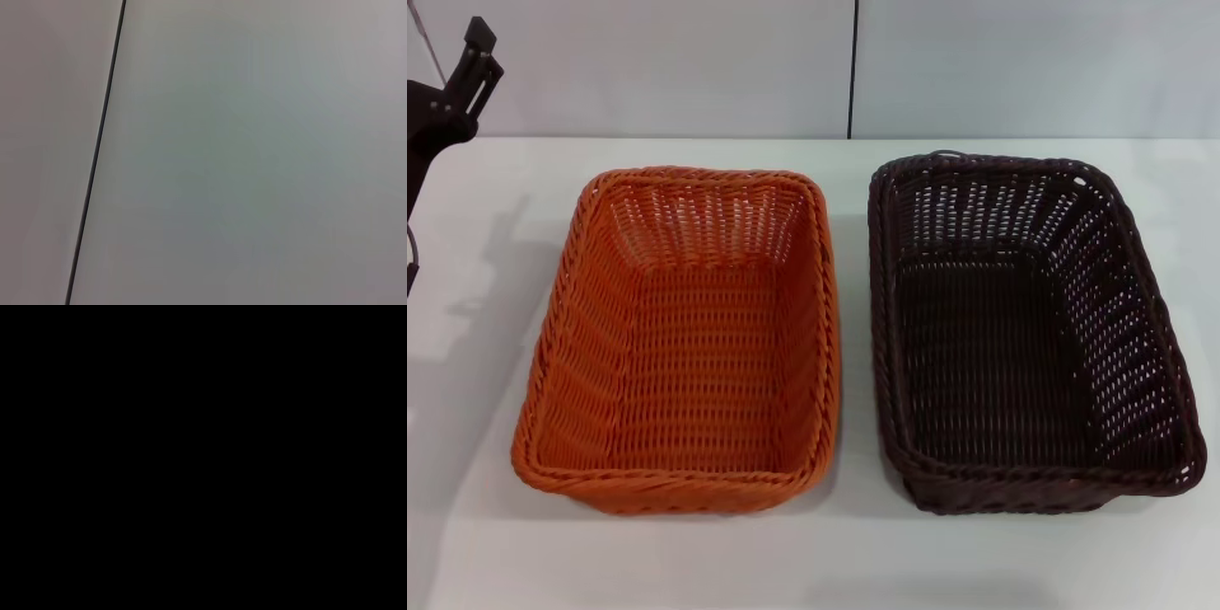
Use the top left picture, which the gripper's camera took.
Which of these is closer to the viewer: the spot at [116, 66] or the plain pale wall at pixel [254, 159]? The plain pale wall at pixel [254, 159], I think.
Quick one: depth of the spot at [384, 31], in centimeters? Depth: 51.3 centimeters.
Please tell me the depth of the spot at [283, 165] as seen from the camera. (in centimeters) 43.6 centimeters from the camera.
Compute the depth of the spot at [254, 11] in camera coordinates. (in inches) I'd say 20.3 inches.
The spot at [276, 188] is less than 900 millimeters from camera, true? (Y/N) Y
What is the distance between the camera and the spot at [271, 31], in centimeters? Depth: 50.1 centimeters.
